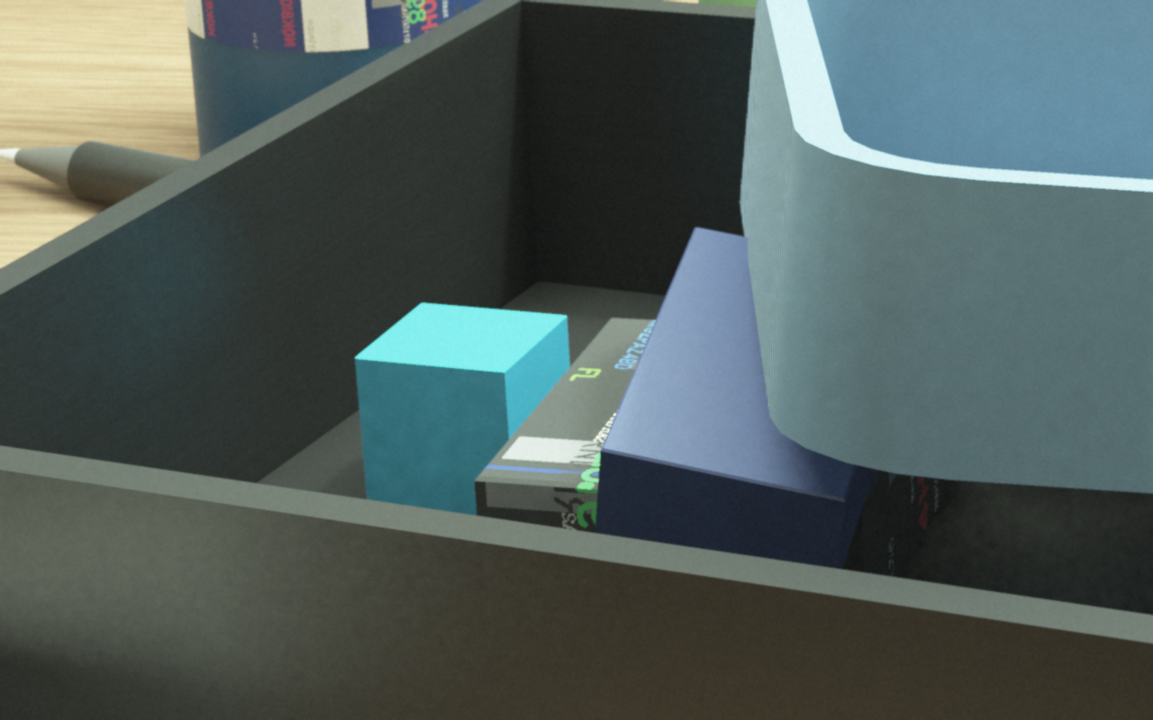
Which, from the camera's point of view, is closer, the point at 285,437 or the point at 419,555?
the point at 419,555

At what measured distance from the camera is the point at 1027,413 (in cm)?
55.6

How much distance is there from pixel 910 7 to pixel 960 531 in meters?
0.109

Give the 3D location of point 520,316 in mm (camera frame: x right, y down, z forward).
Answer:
(-12, -9, 758)

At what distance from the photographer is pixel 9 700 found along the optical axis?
0.609m

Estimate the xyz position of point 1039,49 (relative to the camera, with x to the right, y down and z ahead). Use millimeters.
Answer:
(96, -65, 738)

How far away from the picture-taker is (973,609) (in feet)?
1.704

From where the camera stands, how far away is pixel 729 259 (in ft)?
2.245

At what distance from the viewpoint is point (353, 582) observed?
56.6 centimetres

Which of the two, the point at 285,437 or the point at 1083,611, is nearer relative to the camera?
the point at 1083,611

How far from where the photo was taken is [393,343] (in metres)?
0.747

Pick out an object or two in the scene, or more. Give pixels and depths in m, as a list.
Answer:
- block [450, 398]: 0.735 m

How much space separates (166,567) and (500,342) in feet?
0.570

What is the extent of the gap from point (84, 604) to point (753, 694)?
122 millimetres

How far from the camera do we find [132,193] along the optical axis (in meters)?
0.949

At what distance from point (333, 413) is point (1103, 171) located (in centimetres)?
18.0

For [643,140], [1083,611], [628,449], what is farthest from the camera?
[643,140]

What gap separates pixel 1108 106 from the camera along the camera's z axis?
2.433 ft
